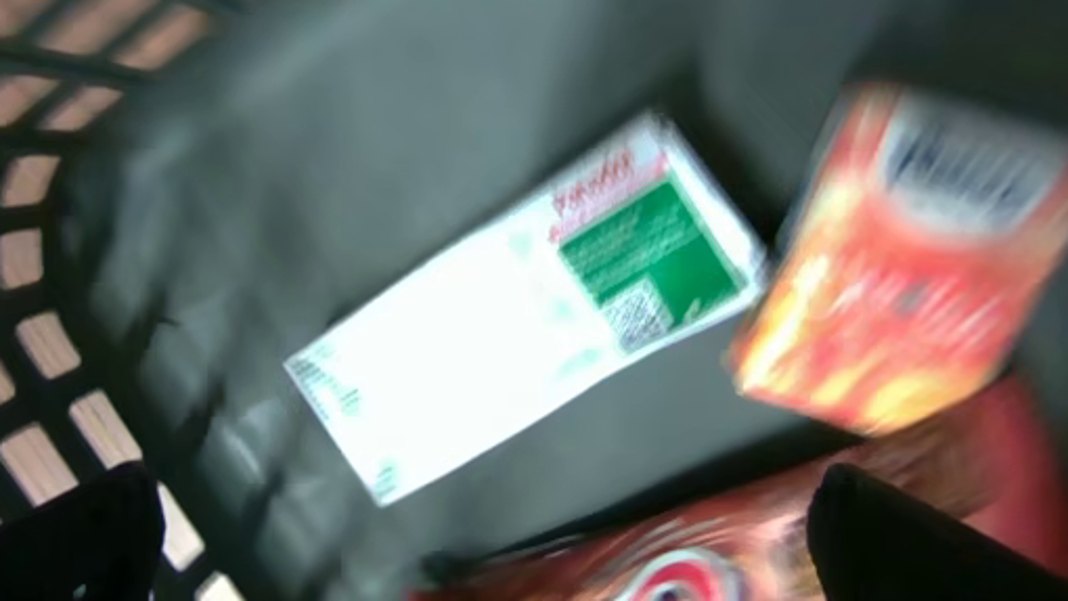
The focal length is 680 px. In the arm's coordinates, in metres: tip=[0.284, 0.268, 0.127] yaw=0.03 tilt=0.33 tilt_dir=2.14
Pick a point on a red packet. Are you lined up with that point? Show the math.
Red packet: at (706, 562)
Going straight down, the gripper lands at: (530, 335)
Offset right in the image ≈ 0.046 m
Offset up in the image ≈ -0.056 m
Image right, in the arm's axes = (cos(yaw), sin(yaw)) = (cos(0.03), sin(0.03)) = (1.000, 0.030)
Image up, in the arm's axes = (-sin(yaw), cos(yaw)) = (-0.030, 1.000)
Move = offset right · image right + offset up · image up = 0.046 · (1.000, 0.030) + (-0.056) · (-0.030, 1.000) = (0.048, -0.055) m
Target = tip + move = (0.284, 0.268) + (0.048, -0.055) = (0.332, 0.213) m
Distance to move = √(0.048² + (-0.055)²) = 0.073 m
Lined up (within 0.02 m)? 0.073 ≥ 0.02, so no
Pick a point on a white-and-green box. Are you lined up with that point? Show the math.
White-and-green box: at (528, 302)
Going straight down, the gripper lands at: (530, 335)
Offset right in the image ≈ -0.001 m
Offset up in the image ≈ 0.009 m
Image right, in the arm's axes = (cos(yaw), sin(yaw)) = (cos(0.03), sin(0.03)) = (1.000, 0.030)
Image up, in the arm's axes = (-sin(yaw), cos(yaw)) = (-0.030, 1.000)
Move = offset right · image right + offset up · image up = -0.001 · (1.000, 0.030) + 0.009 · (-0.030, 1.000) = (-0.001, 0.009) m
Target = tip + move = (0.284, 0.268) + (-0.001, 0.009) = (0.283, 0.277) m
Distance to move = √((-0.001)² + 0.009²) = 0.009 m
Lined up (within 0.02 m)? 0.009 < 0.02, so yes
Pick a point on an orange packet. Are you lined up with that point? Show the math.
Orange packet: at (916, 246)
Going straight down, the gripper lands at: (530, 335)
Offset right in the image ≈ 0.085 m
Offset up in the image ≈ 0.027 m
Image right, in the arm's axes = (cos(yaw), sin(yaw)) = (cos(0.03), sin(0.03)) = (1.000, 0.030)
Image up, in the arm's axes = (-sin(yaw), cos(yaw)) = (-0.030, 1.000)
Move = offset right · image right + offset up · image up = 0.085 · (1.000, 0.030) + 0.027 · (-0.030, 1.000) = (0.084, 0.030) m
Target = tip + move = (0.284, 0.268) + (0.084, 0.030) = (0.368, 0.298) m
Distance to move = √(0.084² + 0.030²) = 0.089 m
Lined up (within 0.02 m)? 0.089 ≥ 0.02, so no
